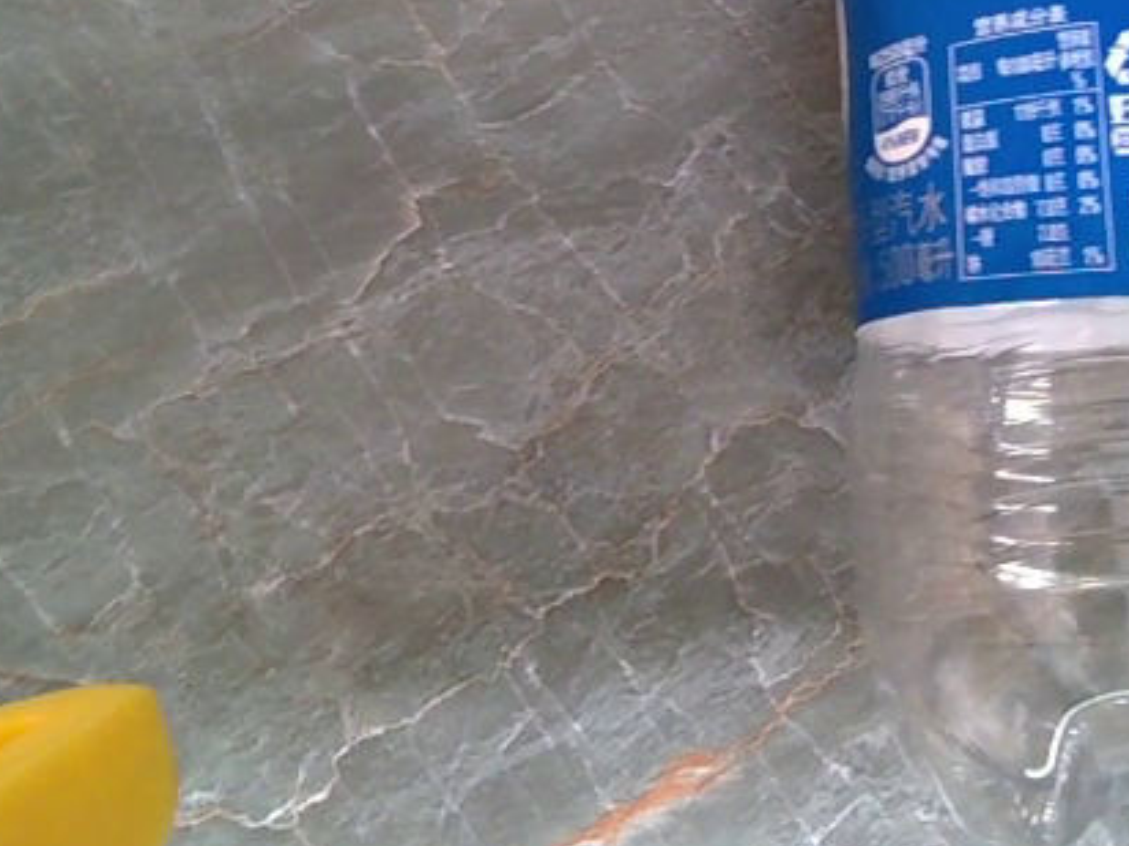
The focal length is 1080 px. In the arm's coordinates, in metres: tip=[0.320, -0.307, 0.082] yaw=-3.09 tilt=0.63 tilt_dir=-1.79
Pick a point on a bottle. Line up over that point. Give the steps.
Bottle: at (1116, 455)
Where the gripper would land: (622, 646)
Offset right in the picture ~ 0.054 m
Offset up in the picture ~ 0.026 m
Picture right, in the arm's axes = (cos(yaw), sin(yaw)) = (cos(-3.09), sin(-3.09)) = (-0.999, -0.052)
Picture up, in the arm's axes = (-sin(yaw), cos(yaw)) = (0.052, -0.999)
Move = offset right * picture right + offset up * picture up = 0.054 * (-0.999, -0.052) + 0.026 * (0.052, -0.999) = (-0.053, -0.029) m
Target = tip + move = (0.320, -0.307) + (-0.053, -0.029) = (0.267, -0.336) m
Length of the move = sqrt((-0.053)**2 + (-0.029)**2) = 0.060 m
Lined up before moving (within 0.02 m)? 0.060 >= 0.02, so no
